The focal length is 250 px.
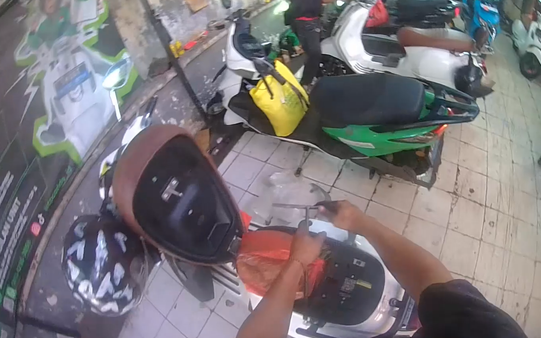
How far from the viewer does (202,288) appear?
107.2 cm

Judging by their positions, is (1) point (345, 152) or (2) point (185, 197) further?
(1) point (345, 152)

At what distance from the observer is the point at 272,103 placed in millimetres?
1504

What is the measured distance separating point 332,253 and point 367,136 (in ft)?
2.411

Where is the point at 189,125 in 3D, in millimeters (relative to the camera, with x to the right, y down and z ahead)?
(-831, -436, 2368)

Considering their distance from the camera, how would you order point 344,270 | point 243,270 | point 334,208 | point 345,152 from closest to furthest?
point 334,208 → point 344,270 → point 243,270 → point 345,152

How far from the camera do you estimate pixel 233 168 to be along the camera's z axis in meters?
2.122

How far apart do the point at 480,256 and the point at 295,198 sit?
4.636 ft

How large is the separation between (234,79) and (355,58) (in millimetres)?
1189

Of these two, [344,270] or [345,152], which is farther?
[345,152]

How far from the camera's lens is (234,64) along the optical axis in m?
1.271

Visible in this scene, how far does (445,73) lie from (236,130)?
2.043m

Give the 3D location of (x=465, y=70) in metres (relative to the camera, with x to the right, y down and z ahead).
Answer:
(1.406, -0.766, 1.276)

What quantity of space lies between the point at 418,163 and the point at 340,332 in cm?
147.6

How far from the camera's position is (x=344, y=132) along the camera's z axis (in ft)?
4.464

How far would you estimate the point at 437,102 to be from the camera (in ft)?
3.181

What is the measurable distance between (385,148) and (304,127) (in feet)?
2.041

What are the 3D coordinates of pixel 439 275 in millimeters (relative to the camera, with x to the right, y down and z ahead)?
(290, 188, 323)

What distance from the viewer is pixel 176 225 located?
2.384 feet

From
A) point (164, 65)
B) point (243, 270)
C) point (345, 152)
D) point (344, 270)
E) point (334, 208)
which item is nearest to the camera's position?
point (334, 208)

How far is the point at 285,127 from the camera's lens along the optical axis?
5.579 ft

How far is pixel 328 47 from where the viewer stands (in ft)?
6.406
